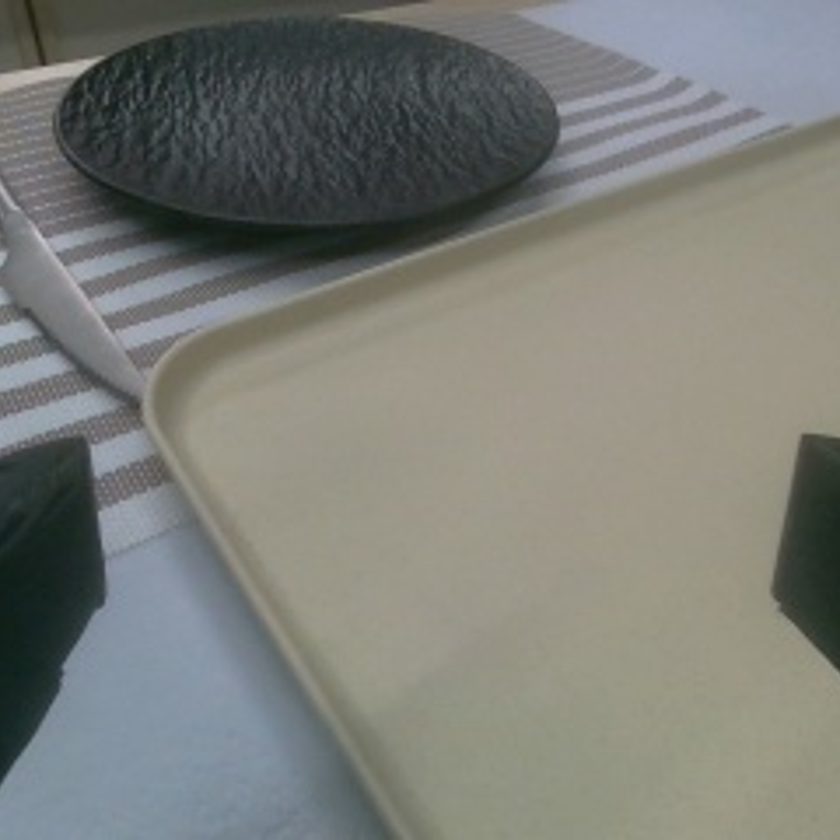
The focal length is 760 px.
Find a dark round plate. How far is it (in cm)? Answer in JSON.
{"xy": [288, 120], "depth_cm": 33.9}
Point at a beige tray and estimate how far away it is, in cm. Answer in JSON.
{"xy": [481, 442], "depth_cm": 21.1}
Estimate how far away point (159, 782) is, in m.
0.148
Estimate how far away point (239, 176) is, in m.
0.298
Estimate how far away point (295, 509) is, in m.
0.193
